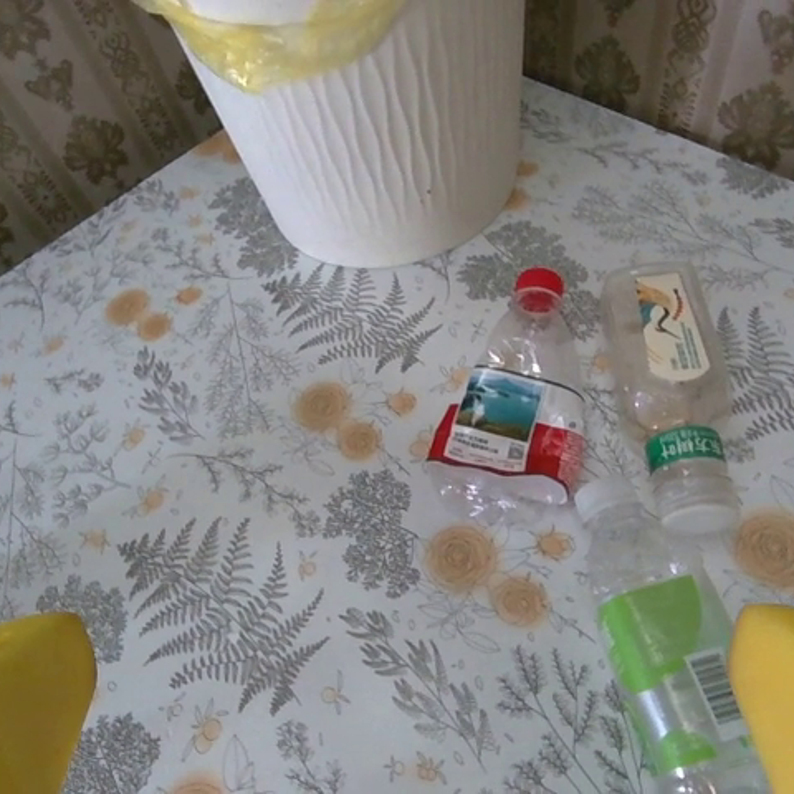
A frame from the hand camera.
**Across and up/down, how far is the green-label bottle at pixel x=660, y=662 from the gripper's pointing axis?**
Right: 11.2 centimeters / down: 15.1 centimeters.

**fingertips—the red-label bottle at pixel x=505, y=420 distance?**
Approx. 29.4 centimeters.

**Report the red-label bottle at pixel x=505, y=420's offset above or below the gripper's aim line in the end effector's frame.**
Down: 10.2 centimeters.

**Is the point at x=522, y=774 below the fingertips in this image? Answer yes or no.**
Yes.

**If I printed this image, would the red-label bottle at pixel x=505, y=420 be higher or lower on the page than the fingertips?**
Higher.

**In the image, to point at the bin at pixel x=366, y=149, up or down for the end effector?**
Up.

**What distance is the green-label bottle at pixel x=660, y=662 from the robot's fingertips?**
Approx. 23.0 centimeters.

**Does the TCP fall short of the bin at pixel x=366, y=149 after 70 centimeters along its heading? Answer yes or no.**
No.

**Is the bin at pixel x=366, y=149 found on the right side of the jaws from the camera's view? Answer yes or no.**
No.

